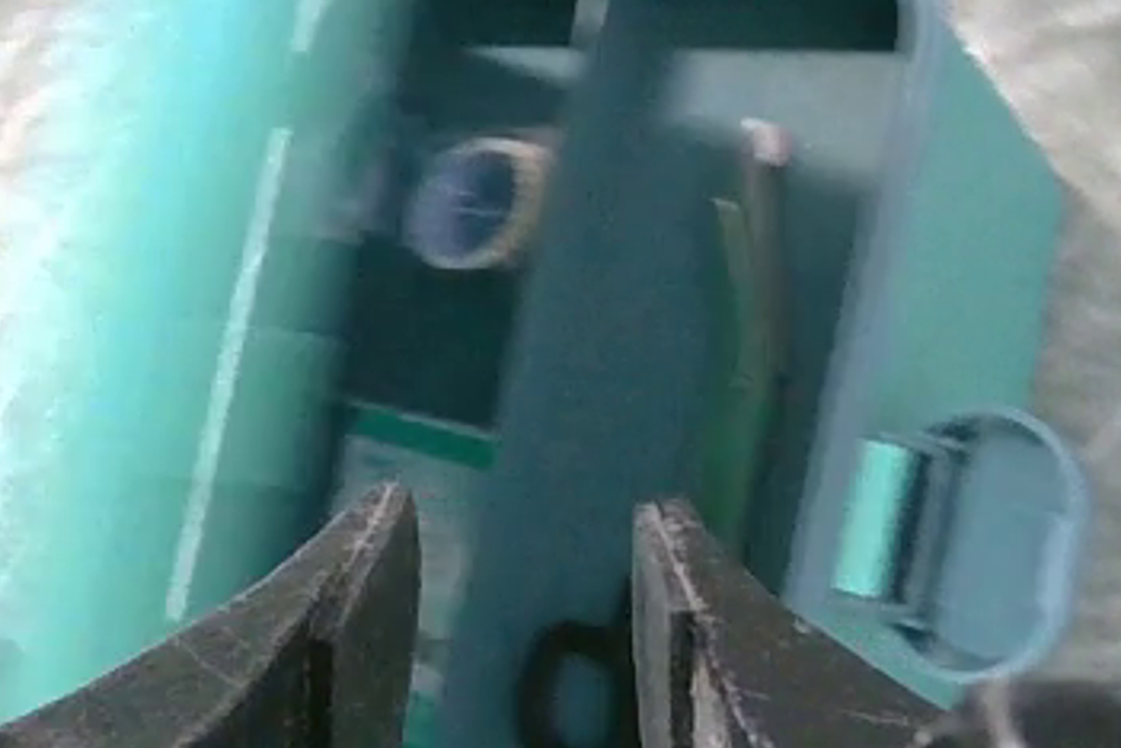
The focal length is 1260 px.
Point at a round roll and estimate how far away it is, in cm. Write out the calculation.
Location: (477, 206)
Opposite edges: (479, 135), (479, 270)
Size in the image = 270 - 135 = 135 px
Physical size ≈ 3.3 cm
Depth = focal length * physical size / size in the image = 1260 * 3.3 / 135 = 30.8 cm
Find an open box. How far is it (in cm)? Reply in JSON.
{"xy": [902, 180], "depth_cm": 22.9}
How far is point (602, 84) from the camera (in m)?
0.28
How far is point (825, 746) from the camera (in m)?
0.07
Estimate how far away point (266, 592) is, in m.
0.11
